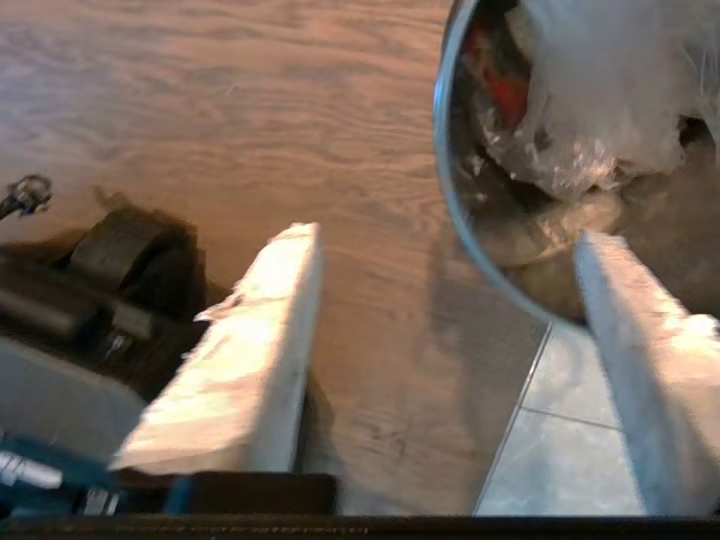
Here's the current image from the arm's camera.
which is deeper point [471, 472] or point [57, 174]
a. point [57, 174]
b. point [471, 472]
b
Seen from the camera, which is farther off, point [376, 265] or point [376, 394]?
a. point [376, 265]
b. point [376, 394]
b
Range to point [0, 90]?
a. 1.87 metres
b. 0.31 metres
c. 0.56 metres
d. 1.02 metres
c
Seen from the camera, which is farther off, point [33, 219] or point [394, 173]?
a. point [394, 173]
b. point [33, 219]
b
Using depth, how far is point [394, 173] from point [376, 394]?
a. 0.31 metres
b. 0.59 metres
a
